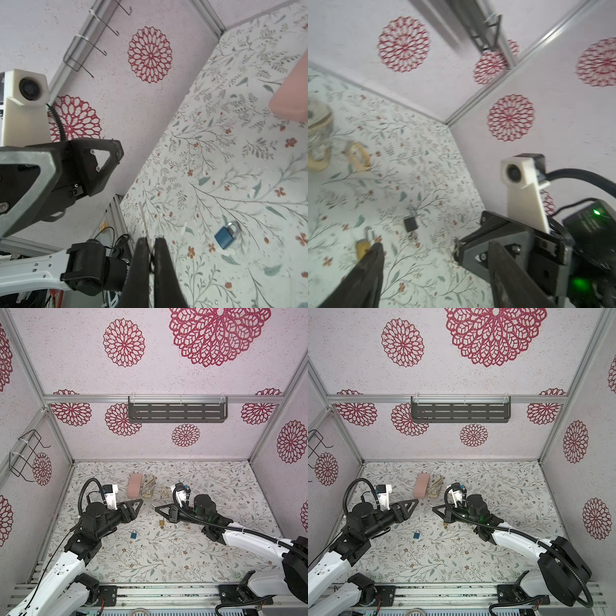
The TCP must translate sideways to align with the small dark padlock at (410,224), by 6.2 cm to the left.
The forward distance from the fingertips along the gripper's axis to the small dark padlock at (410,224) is 23.7 cm.
